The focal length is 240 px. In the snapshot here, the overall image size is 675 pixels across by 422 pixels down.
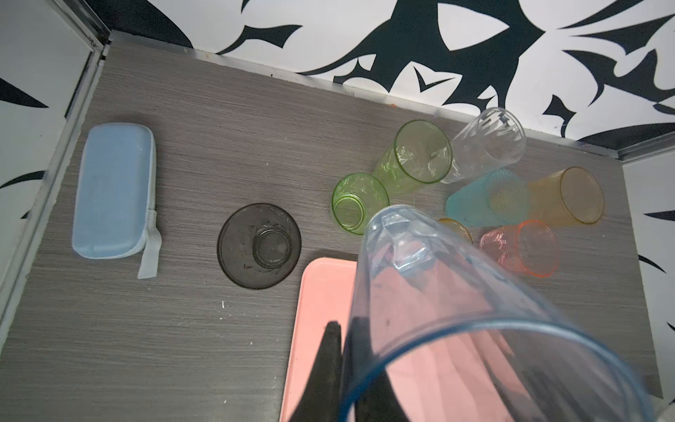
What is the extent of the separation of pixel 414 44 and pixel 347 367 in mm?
452

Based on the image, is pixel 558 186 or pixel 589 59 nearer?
pixel 558 186

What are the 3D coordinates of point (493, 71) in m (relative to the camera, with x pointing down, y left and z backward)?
(-0.223, -0.269, -0.432)

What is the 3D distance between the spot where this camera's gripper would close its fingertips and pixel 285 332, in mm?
311

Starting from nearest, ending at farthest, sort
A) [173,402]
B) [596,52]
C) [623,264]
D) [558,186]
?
[173,402]
[558,186]
[596,52]
[623,264]

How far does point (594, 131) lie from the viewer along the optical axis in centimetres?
56.5

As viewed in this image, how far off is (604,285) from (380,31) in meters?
0.66

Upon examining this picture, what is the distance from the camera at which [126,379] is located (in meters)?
0.31

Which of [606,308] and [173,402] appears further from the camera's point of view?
[606,308]

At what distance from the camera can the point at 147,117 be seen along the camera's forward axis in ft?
1.23

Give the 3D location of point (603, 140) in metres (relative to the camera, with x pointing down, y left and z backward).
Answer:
(-0.143, -0.645, -0.591)

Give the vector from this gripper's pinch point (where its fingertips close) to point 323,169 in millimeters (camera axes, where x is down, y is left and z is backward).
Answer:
(-104, 39, -329)

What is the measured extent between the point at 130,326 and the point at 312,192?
0.31 m

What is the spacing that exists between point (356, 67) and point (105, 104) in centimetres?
41.5

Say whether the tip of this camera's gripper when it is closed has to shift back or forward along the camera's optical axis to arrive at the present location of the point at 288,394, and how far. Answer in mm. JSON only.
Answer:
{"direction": "forward", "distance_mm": 247}

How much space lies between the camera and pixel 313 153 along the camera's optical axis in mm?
424

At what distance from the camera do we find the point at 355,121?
45.5 cm

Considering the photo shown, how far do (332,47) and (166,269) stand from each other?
0.42 m

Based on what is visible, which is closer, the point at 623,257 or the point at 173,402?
the point at 173,402

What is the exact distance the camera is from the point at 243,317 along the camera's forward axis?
1.152 feet

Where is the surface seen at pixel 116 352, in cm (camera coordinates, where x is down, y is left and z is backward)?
(18.7, 30.5, -31.3)

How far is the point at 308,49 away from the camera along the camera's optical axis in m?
0.42

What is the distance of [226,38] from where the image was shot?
41.3cm

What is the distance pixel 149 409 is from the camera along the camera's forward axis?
1.013 ft

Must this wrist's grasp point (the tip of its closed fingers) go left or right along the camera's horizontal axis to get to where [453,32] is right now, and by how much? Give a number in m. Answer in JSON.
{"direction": "right", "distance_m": 0.170}

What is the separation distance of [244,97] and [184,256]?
0.26m

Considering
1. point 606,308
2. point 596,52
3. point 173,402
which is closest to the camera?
point 173,402
